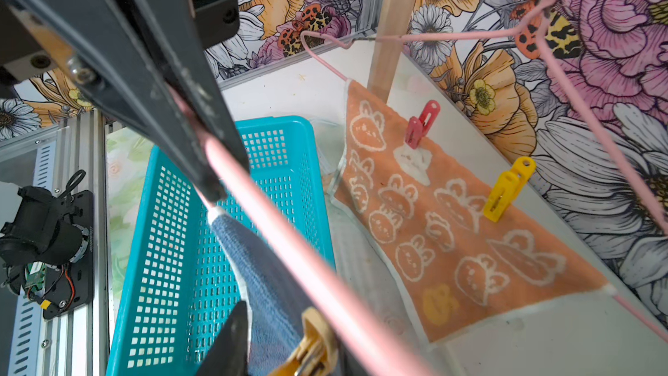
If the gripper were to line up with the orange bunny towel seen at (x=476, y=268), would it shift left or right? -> With the gripper as reference, the orange bunny towel seen at (x=476, y=268) sits to the right.
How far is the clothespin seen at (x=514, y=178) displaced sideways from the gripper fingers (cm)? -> The left-right offset of the clothespin seen at (x=514, y=178) with respect to the end effector is 15.5cm to the right.
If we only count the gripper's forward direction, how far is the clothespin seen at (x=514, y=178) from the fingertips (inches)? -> Along where the gripper points, the separation between its tips and the clothespin seen at (x=514, y=178) is 4.2in.
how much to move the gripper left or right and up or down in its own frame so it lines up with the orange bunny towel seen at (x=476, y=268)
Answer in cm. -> In the end effector's frame, pointing the fingers straight at the orange bunny towel seen at (x=476, y=268) calls for a shift of 19.1cm to the right and 14.6cm down.
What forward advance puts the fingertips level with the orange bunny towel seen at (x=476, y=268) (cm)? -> To be level with the orange bunny towel seen at (x=476, y=268), the gripper must still advance 15.0cm.
